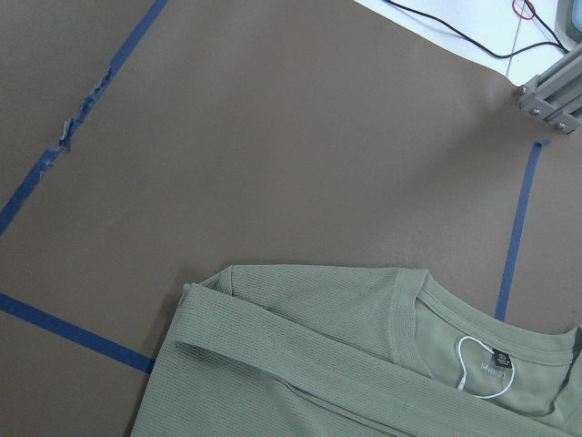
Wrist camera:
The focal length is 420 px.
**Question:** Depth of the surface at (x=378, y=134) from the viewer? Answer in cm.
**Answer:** Around 40.0 centimeters.

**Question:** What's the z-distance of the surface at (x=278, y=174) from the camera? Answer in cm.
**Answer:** Around 36.4 centimeters.

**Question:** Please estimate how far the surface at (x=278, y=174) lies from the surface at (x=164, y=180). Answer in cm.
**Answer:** Around 9.5 centimeters.

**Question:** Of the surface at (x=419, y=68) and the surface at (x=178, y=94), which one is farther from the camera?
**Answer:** The surface at (x=419, y=68).

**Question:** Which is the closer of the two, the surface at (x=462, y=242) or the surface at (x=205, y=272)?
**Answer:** The surface at (x=205, y=272).

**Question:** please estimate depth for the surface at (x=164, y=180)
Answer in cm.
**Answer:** Around 33.9 centimeters.

